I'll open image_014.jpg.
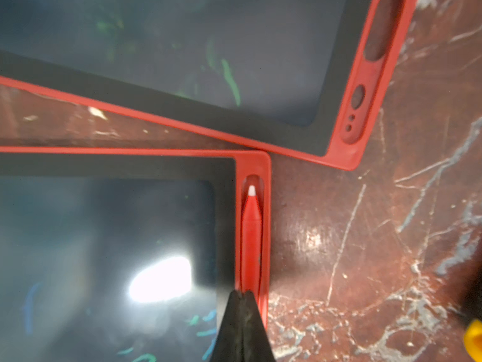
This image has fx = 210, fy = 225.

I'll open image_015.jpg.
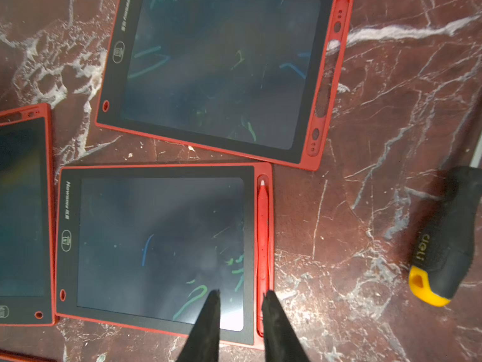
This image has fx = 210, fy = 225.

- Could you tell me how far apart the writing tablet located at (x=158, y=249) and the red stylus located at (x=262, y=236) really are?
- About 9.9 cm.
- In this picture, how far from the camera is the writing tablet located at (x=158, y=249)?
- The writing tablet located at (x=158, y=249) sits about 19.9 cm away.
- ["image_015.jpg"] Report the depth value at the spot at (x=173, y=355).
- Depth: 19.5 cm.
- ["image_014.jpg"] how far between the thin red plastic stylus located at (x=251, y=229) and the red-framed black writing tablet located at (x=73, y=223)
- About 8.2 cm.
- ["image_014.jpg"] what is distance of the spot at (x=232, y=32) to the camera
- Close to 8.2 cm.
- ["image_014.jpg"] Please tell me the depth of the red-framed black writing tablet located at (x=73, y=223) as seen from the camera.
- It's about 9.8 cm away.
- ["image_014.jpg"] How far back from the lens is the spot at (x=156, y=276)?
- It's roughly 10.3 cm from the lens.
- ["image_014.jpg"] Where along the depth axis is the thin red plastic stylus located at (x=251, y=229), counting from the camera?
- The thin red plastic stylus located at (x=251, y=229) sits about 9.7 cm away.
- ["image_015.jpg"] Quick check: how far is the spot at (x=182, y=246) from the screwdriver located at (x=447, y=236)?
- Estimated: 19.5 cm.
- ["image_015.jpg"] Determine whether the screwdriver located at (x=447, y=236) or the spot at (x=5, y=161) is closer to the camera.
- The screwdriver located at (x=447, y=236) is the nearer one.
